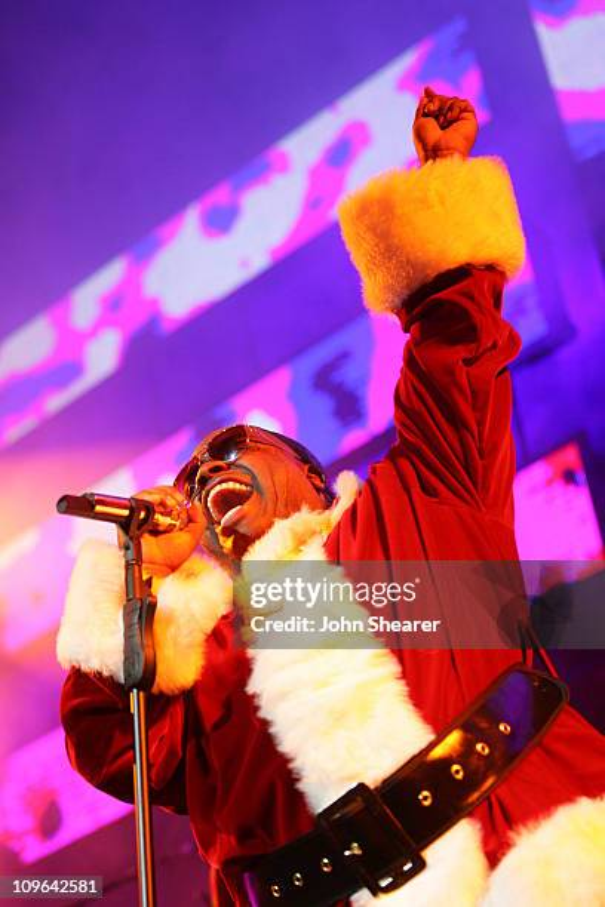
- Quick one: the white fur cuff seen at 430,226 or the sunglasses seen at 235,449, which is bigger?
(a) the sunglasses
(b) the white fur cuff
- b
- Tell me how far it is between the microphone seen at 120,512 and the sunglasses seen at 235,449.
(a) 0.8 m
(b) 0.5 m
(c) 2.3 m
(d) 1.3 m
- b
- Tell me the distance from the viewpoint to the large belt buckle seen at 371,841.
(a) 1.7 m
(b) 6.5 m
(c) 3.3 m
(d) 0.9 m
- a
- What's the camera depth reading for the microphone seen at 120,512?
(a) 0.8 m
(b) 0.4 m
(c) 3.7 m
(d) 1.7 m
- d
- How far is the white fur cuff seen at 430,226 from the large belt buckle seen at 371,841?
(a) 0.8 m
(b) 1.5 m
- a
